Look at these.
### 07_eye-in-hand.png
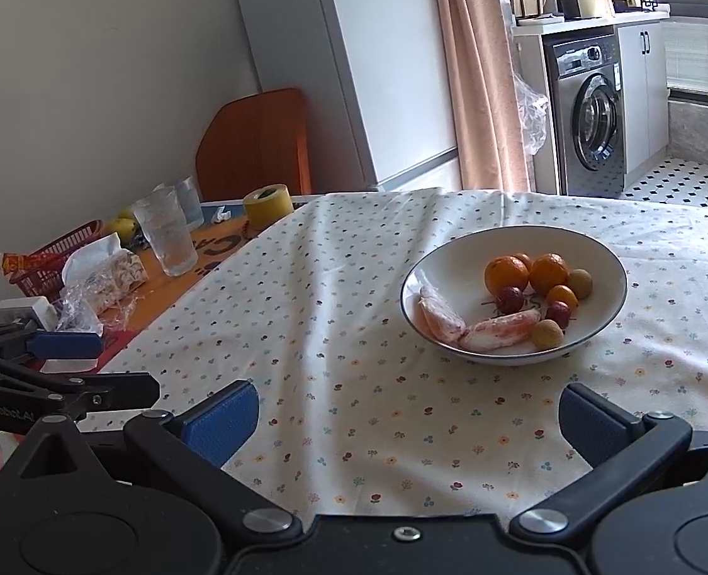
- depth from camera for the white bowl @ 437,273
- 470 millimeters.
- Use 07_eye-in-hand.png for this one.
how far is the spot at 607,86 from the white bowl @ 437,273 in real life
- 1848 millimeters.
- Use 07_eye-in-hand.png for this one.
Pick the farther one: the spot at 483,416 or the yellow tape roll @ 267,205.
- The yellow tape roll @ 267,205.
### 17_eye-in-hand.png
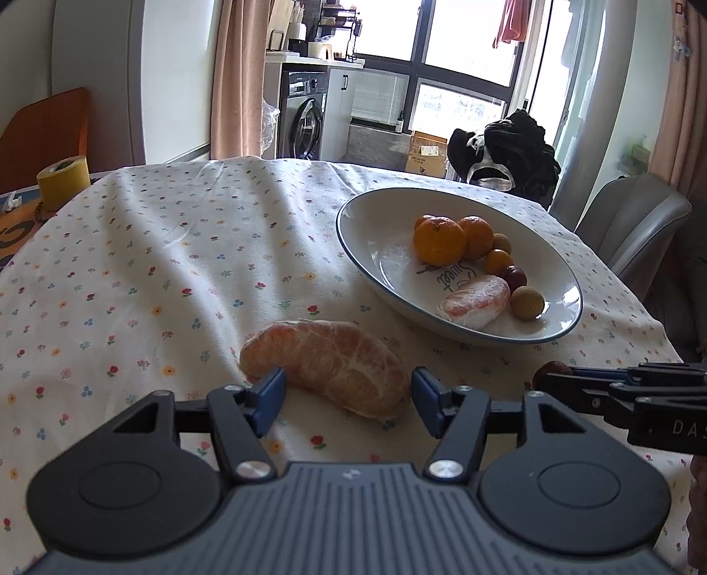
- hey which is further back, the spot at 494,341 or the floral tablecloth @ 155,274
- The floral tablecloth @ 155,274.
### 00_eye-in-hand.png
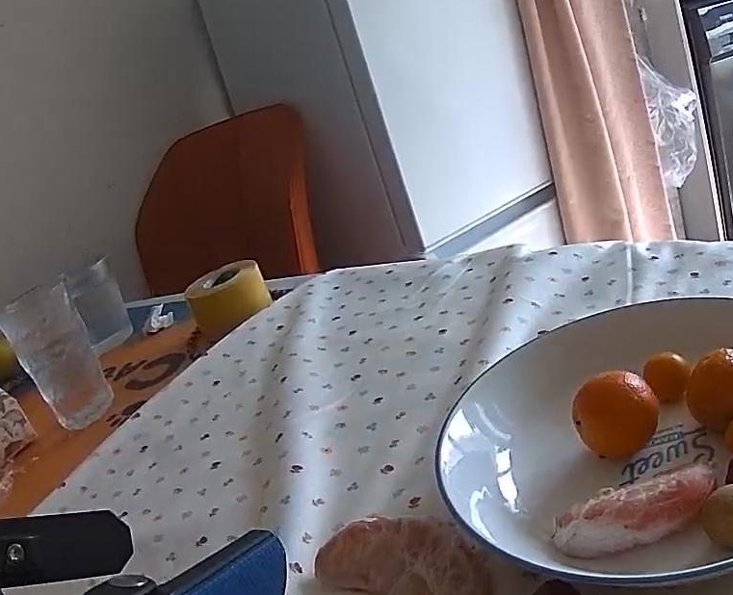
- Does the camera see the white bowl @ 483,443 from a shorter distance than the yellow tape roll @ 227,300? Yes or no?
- Yes.
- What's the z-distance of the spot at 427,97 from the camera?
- 1159 millimeters.
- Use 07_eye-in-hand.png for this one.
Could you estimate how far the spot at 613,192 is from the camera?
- 1967 millimeters.
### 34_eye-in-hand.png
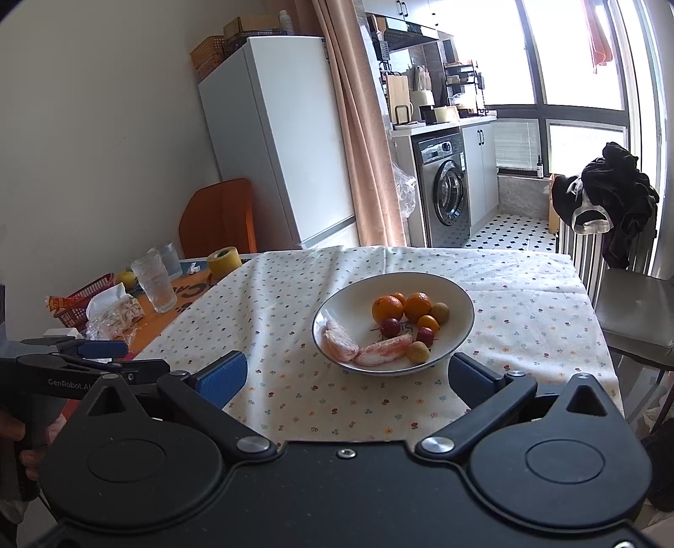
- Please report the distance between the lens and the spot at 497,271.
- 491 millimeters.
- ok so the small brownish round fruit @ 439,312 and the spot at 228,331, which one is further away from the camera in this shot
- The spot at 228,331.
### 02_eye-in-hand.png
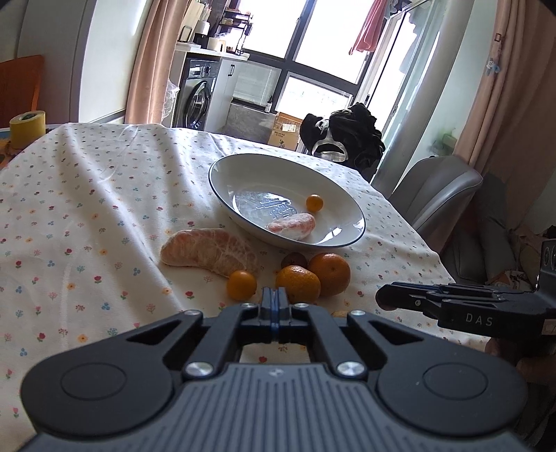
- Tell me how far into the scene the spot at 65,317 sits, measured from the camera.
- 139 millimeters.
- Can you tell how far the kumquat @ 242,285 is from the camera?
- 204 millimeters.
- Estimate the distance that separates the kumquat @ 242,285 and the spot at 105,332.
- 115 millimeters.
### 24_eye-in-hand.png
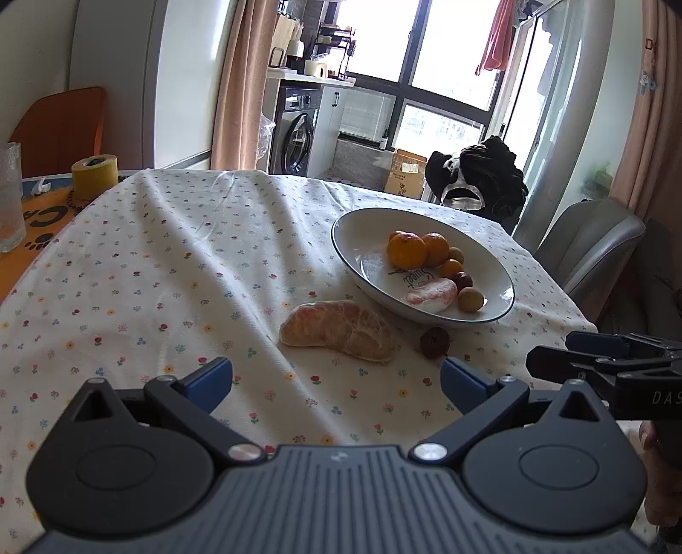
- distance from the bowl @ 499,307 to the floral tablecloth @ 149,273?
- 343 millimeters.
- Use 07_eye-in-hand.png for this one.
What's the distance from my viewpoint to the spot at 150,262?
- 783 millimeters.
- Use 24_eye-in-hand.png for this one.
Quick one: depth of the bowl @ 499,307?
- 289 millimeters.
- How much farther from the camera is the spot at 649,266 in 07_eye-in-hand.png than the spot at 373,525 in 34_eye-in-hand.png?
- 381 millimeters.
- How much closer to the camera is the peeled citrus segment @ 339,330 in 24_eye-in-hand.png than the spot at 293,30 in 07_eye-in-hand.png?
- 955 millimeters.
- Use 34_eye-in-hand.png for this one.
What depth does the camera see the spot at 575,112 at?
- 1766 millimeters.
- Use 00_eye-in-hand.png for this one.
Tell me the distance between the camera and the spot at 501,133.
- 1251 millimeters.
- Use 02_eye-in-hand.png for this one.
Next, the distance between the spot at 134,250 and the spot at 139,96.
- 1123 millimeters.
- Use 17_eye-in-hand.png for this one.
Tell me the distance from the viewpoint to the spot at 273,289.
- 228 millimeters.
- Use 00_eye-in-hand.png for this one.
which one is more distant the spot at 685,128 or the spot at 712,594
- The spot at 685,128.
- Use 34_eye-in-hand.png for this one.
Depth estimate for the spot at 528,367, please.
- 302 millimeters.
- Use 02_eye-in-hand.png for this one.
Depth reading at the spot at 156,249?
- 225 millimeters.
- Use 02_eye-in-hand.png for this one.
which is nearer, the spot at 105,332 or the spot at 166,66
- The spot at 105,332.
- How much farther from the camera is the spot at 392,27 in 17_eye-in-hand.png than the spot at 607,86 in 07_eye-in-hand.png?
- 308 millimeters.
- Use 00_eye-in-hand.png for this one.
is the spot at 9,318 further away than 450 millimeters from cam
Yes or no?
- Yes.
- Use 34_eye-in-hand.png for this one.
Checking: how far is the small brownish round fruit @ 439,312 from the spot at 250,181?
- 1129 millimeters.
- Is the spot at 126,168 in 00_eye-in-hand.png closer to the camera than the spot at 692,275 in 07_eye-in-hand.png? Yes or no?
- No.
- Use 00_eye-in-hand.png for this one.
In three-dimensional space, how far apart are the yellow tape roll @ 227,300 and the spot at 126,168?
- 890 millimeters.
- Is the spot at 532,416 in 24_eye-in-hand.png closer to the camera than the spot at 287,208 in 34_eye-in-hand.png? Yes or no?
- Yes.
